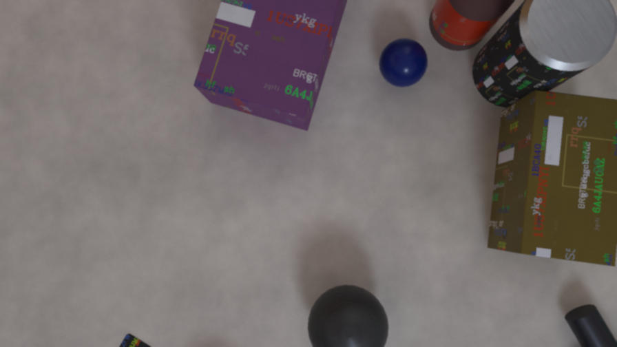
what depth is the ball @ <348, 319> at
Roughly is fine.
about 0.38 m
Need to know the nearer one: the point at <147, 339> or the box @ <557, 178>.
the box @ <557, 178>
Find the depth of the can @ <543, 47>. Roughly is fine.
about 0.34 m
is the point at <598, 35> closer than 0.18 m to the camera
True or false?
false
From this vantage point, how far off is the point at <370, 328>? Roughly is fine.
about 0.38 m
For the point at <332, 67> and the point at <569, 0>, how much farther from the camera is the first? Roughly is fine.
about 0.13 m
